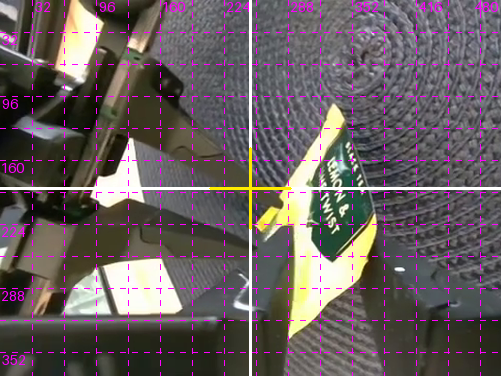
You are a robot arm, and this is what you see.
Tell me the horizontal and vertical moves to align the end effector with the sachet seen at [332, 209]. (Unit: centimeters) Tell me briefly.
About 0.0cm to the right and 1.2cm up.
